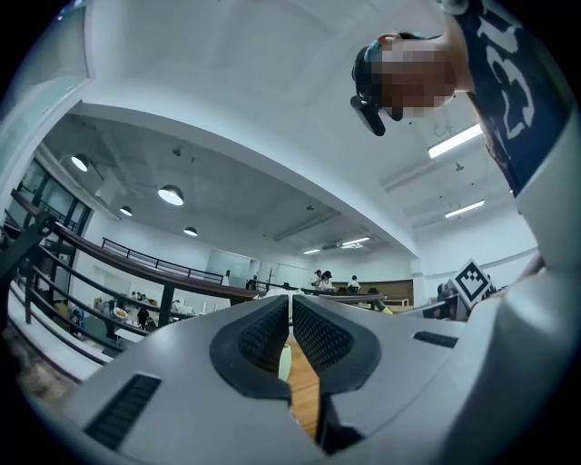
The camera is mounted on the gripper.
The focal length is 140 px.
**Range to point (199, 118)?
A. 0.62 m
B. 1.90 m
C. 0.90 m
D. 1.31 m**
C

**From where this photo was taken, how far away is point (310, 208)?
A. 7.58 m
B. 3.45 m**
B

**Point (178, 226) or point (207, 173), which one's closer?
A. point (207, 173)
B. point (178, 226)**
A

